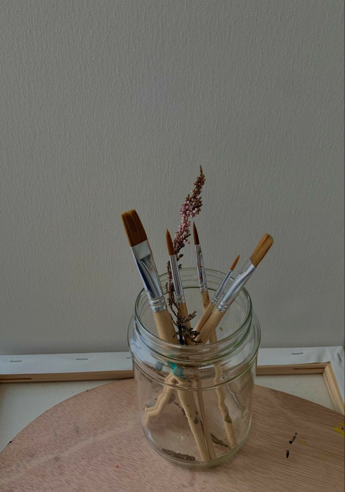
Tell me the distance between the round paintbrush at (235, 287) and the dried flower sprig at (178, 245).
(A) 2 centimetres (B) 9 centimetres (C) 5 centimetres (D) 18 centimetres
C

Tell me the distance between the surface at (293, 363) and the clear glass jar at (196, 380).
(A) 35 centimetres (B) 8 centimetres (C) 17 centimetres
C

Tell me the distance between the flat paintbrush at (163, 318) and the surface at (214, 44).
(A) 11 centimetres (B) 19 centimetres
B

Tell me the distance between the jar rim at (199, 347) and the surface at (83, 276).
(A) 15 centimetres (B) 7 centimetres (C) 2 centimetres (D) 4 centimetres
A

